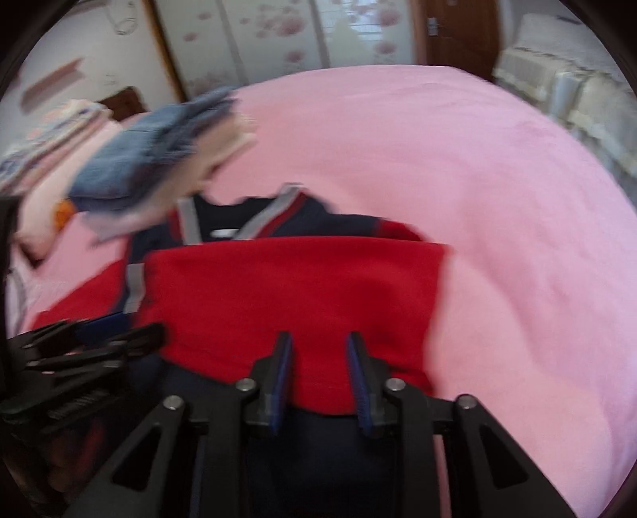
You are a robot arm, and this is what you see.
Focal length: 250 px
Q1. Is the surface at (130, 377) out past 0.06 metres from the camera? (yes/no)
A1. yes

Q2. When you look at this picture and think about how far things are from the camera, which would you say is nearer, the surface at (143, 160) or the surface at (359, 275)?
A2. the surface at (359, 275)

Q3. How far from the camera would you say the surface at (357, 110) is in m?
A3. approximately 0.368 metres

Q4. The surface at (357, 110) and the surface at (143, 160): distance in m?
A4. approximately 0.360 metres

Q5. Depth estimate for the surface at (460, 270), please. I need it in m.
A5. approximately 0.150 metres

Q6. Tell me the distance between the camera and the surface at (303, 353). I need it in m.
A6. approximately 0.129 metres

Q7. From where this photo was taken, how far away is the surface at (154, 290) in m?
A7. approximately 0.171 metres

